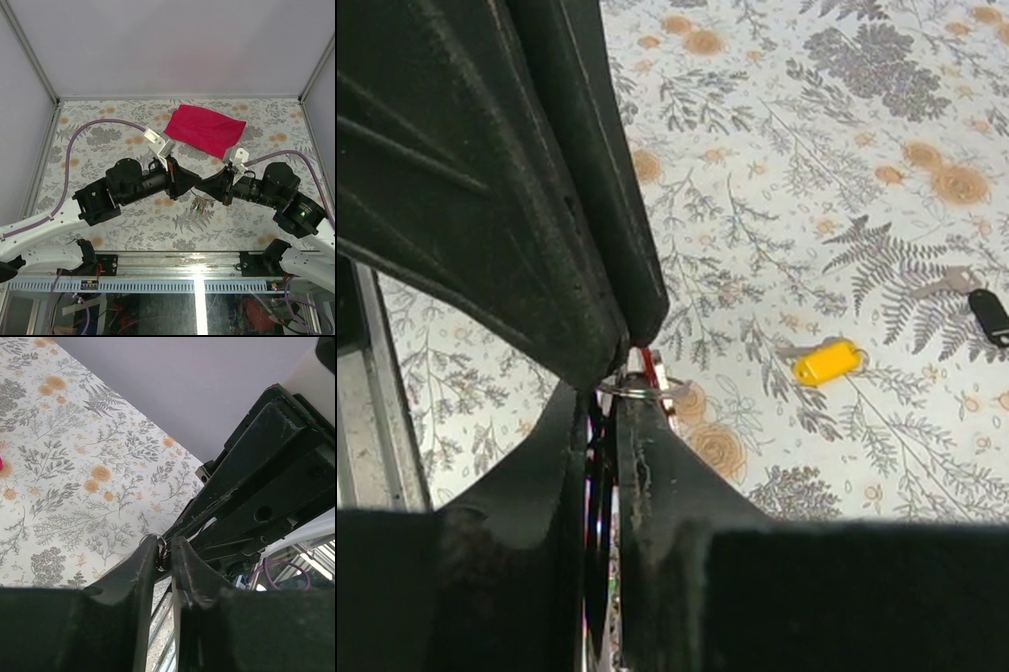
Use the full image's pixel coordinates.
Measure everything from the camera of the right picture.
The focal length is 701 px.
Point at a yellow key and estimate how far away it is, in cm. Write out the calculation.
Location: (822, 359)
Opposite edges: (794, 377), (860, 350)
Apparent size = √((860 - 794)² + (377 - 350)²) = 71 px
Real size ≈ 5.0 cm
Depth = focal length · real size / apparent size = 701 · 5.0 / 71 = 49.4 cm
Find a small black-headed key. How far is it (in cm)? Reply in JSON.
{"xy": [988, 320], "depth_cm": 49.2}
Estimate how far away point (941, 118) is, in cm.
61.1
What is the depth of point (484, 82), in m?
0.101
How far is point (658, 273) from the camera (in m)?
0.122
